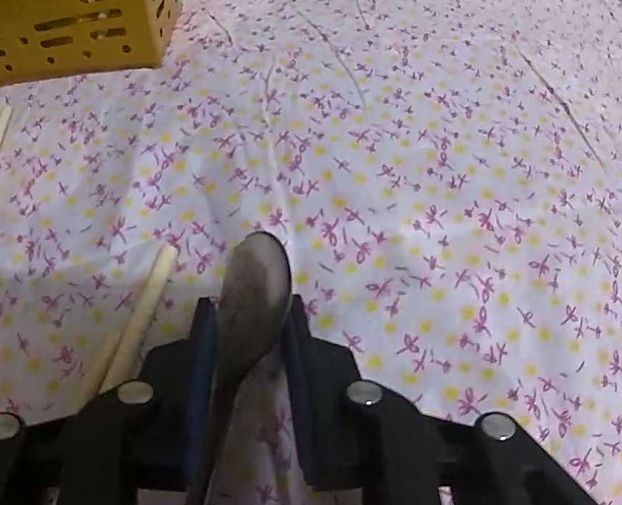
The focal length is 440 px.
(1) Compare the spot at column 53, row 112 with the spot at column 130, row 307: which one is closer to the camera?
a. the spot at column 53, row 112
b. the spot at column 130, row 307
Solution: b. the spot at column 130, row 307
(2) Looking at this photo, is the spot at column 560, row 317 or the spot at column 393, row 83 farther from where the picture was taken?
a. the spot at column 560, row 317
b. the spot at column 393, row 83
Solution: b. the spot at column 393, row 83
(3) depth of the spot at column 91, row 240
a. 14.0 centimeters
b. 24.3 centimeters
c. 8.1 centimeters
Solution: a. 14.0 centimeters
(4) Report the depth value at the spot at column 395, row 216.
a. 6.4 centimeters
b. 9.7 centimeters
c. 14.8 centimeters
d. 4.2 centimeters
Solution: c. 14.8 centimeters
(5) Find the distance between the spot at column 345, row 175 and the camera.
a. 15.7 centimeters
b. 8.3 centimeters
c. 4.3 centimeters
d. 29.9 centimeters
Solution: a. 15.7 centimeters
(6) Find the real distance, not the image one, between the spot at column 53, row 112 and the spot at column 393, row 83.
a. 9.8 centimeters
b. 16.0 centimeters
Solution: b. 16.0 centimeters
